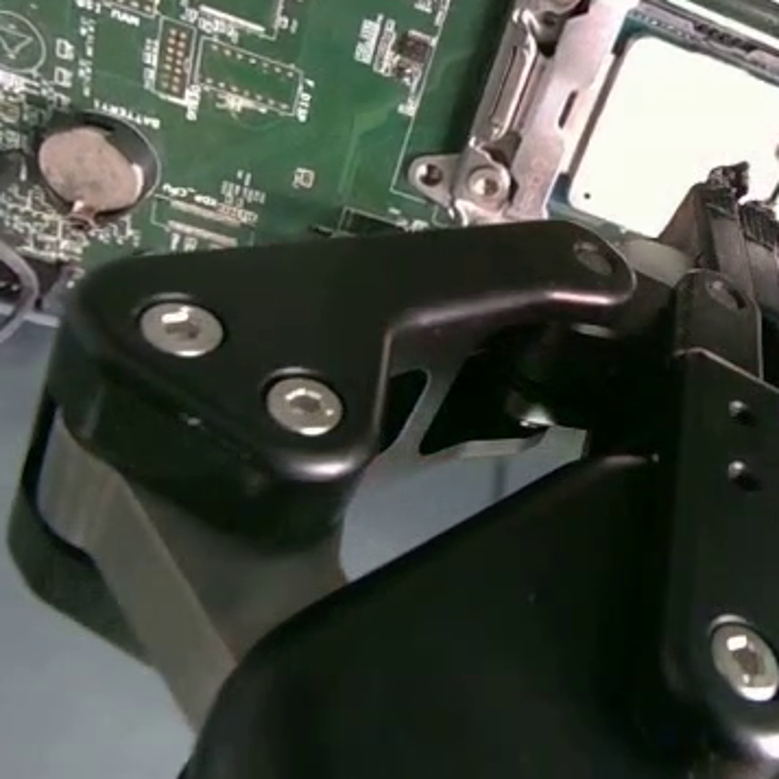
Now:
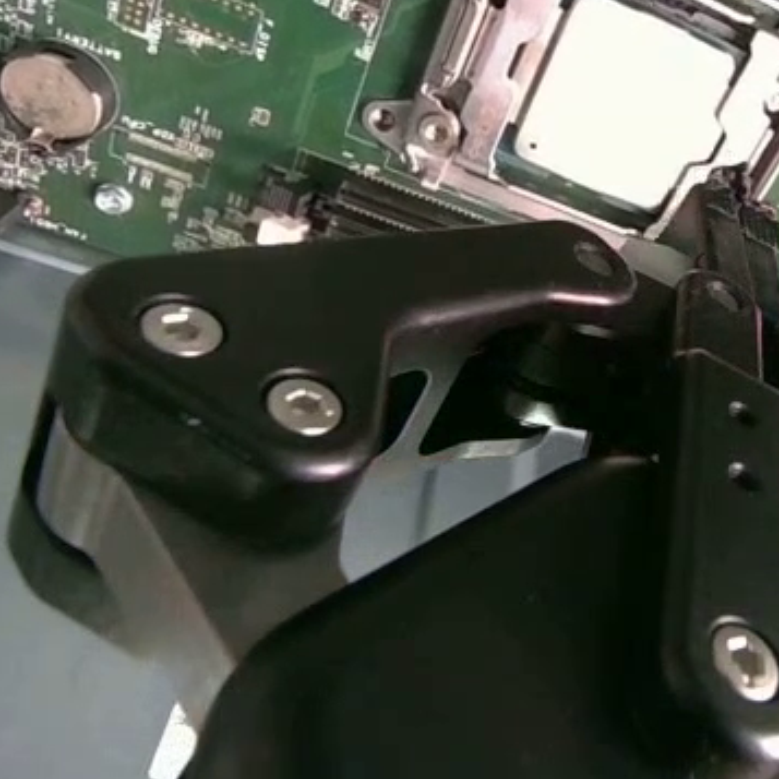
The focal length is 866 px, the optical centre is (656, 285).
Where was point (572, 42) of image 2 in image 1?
[626, 88]
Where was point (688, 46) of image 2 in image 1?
[746, 86]
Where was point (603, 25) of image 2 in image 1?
[657, 68]
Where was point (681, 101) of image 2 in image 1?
[740, 142]
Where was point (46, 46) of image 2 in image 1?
[84, 119]
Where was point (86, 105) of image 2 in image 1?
[126, 177]
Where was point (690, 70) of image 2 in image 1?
[749, 110]
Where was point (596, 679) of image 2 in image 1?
on the gripper
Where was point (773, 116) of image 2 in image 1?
out of view
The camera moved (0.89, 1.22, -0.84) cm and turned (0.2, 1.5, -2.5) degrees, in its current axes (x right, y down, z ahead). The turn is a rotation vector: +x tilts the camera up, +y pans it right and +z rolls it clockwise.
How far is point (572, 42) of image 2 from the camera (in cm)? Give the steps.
In image 1: (626, 88)
Lens distortion: small
Without the rotation = (626, 88) rotated by (-0.2, -1.5, 2.5) degrees = (612, 89)
Shift in y = 89 − 42 = 47 px
Pixels from centre = 89 − 285 = -196 px
Depth = (focal length × move down − pixels from centre × move ahead) ÷ shift = (866 × 1.22 − (-196) × (-0.84)) ÷ 47 = (1056.52 − 164.64) ÷ 47 = 891.88 ÷ 47 = 19.0 cm
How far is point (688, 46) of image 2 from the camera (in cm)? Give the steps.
In image 1: (746, 86)
Lens distortion: small
Without the rotation = (746, 86) rotated by (-0.2, -1.5, 2.5) degrees = (732, 93)
Shift in y = 93 − 46 = 47 px
Pixels from centre = 93 − 285 = -192 px
Depth = (focal length × move down − pixels from centre × move ahead) ÷ shift = (866 × 1.22 − (-192) × (-0.84)) ÷ 47 = (1056.52 − 161.28) ÷ 47 = 895.24 ÷ 47 = 19.0 cm
